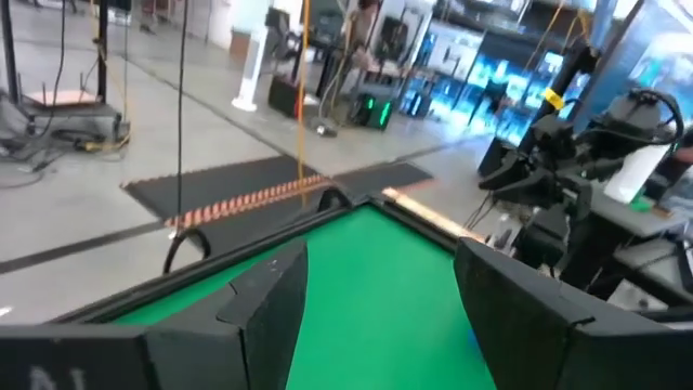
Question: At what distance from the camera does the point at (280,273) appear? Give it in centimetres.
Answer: 7.9 cm.

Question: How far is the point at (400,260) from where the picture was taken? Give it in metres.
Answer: 0.673 m.

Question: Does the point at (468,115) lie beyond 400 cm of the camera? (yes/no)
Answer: Yes.

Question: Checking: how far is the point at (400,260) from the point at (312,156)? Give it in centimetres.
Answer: 271.1 cm.

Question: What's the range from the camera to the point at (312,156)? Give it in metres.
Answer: 3.298 m.

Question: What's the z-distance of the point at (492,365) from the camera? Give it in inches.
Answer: 3.3 in.

